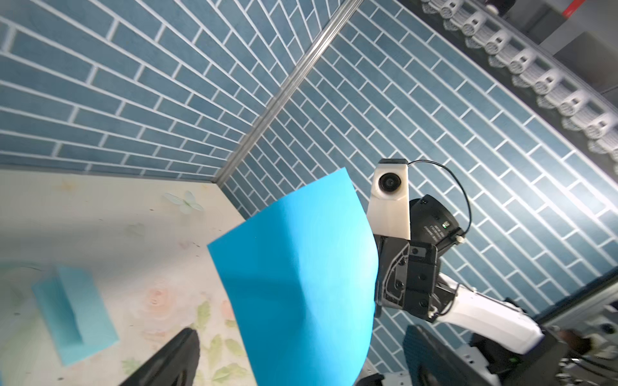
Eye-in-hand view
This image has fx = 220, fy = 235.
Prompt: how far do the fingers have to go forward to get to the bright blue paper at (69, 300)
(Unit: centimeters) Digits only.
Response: 15.6

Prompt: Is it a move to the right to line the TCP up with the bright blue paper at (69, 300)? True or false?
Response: false

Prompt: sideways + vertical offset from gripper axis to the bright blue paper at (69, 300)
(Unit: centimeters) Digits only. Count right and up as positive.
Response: -33.1, -16.2

